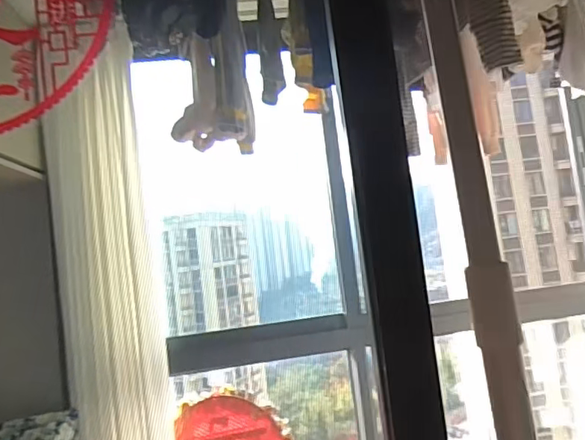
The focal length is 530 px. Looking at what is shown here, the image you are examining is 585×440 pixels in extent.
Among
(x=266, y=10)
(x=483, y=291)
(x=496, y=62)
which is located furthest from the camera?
(x=266, y=10)

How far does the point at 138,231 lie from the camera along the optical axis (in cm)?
192.5

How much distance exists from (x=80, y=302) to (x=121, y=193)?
1.320 ft

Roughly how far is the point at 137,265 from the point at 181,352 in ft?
1.162

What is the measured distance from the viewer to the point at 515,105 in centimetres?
100.4

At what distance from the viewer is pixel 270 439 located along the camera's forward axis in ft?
6.772

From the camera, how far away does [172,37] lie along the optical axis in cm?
112.4

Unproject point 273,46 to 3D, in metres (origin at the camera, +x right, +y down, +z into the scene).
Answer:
(-0.055, -0.509, 1.546)

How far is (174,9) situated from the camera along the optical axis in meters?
1.076

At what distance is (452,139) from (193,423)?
4.482 ft

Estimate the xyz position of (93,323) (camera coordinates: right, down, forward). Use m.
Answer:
(-0.685, 0.356, 1.888)

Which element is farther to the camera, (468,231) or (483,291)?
(468,231)

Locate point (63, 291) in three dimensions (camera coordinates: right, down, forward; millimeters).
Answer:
(-806, 250, 1922)

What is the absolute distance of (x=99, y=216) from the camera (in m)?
1.929

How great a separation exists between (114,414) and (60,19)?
1.629 metres

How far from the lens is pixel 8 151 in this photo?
1.822m

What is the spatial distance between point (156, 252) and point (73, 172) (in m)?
0.408

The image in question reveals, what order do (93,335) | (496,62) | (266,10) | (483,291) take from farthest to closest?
(93,335)
(266,10)
(496,62)
(483,291)

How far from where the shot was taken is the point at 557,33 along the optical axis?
1.537 meters

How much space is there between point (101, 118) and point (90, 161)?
162 millimetres

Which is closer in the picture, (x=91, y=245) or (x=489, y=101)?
(x=489, y=101)

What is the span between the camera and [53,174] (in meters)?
1.950

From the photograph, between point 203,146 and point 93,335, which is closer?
point 203,146
